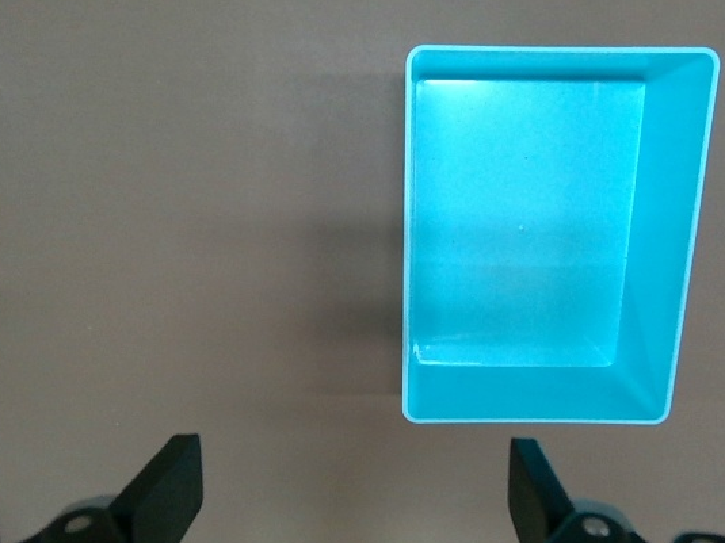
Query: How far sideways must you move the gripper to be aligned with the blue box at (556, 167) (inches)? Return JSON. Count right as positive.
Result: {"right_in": 6.8}
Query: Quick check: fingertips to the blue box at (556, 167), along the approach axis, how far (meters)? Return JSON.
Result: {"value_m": 0.363}
